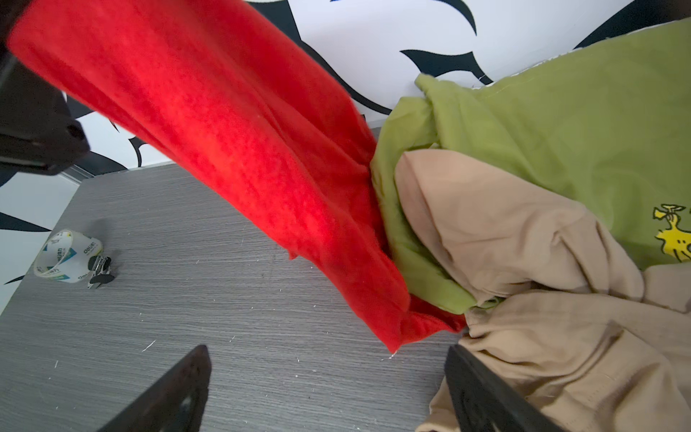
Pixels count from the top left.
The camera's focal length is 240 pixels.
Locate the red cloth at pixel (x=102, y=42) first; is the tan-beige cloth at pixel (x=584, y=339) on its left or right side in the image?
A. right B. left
A
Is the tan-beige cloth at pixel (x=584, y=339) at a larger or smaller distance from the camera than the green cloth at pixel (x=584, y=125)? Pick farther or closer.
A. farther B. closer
B
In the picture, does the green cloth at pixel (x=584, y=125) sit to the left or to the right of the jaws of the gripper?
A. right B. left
A
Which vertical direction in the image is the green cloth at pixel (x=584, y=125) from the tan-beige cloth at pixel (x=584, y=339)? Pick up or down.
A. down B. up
B
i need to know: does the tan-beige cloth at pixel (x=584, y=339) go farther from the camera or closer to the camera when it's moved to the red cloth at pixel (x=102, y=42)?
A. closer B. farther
A
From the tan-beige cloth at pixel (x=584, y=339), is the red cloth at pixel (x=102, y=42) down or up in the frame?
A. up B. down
A
